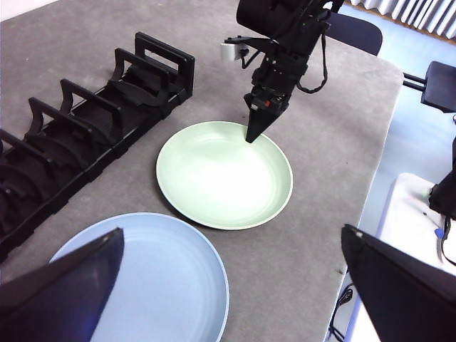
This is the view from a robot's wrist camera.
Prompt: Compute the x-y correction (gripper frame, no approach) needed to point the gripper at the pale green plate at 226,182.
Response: left 0.010 meters, down 0.114 meters

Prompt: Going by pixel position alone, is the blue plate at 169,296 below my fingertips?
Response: yes

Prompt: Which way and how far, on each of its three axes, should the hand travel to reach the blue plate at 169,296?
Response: left 0.072 meters, down 0.190 meters, forward 0.181 meters

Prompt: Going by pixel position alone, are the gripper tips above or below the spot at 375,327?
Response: above

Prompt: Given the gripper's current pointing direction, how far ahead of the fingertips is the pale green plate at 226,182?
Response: 0.335 meters

